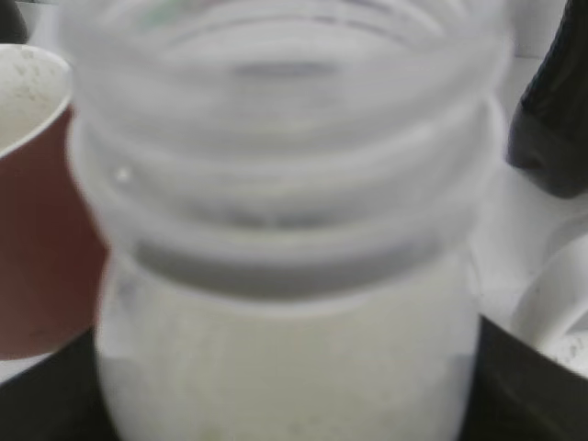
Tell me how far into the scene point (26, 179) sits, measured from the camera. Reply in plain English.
Roughly 4.7 in from the viewpoint.

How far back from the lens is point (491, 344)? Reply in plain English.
It's roughly 3.2 in from the lens.

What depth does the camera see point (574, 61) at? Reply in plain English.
Roughly 7.1 in.

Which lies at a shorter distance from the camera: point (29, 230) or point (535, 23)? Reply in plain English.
Point (29, 230) is nearer the lens.

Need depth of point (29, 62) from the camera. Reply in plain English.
6.2 in from the camera.

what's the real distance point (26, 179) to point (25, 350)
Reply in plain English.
Straight line: 2.5 in.

